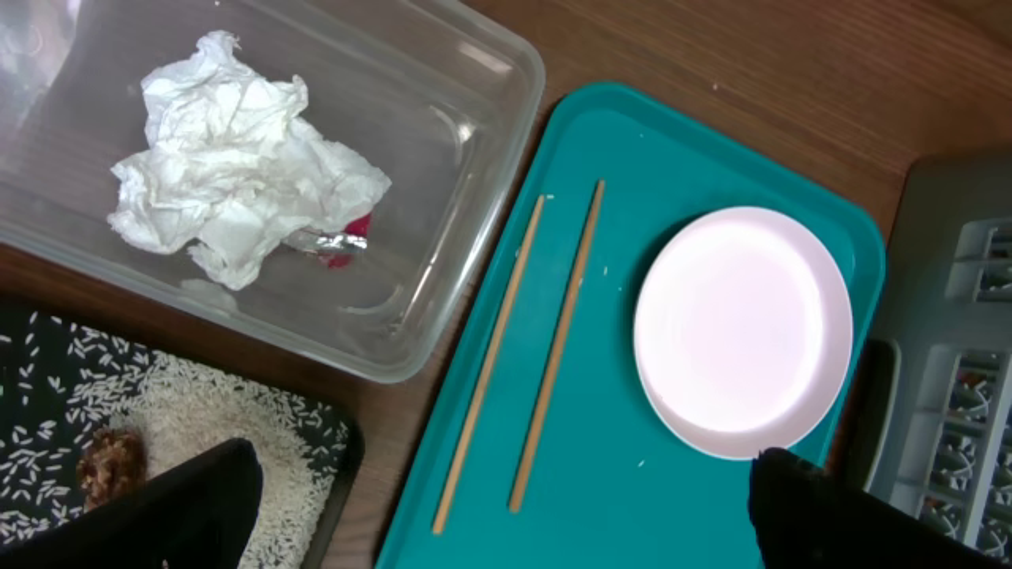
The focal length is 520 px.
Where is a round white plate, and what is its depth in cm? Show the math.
Location: (743, 329)
Endpoints: (743, 207), (743, 459)
Span in the image = 459 - 207 = 252 px
Physical span ≈ 18.7 cm
Distance from the camera = focal length · physical span / span in the image = 520 · 18.7 / 252 = 38.6 cm
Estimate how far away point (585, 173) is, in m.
0.370
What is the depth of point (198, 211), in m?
0.259
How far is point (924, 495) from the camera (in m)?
0.355
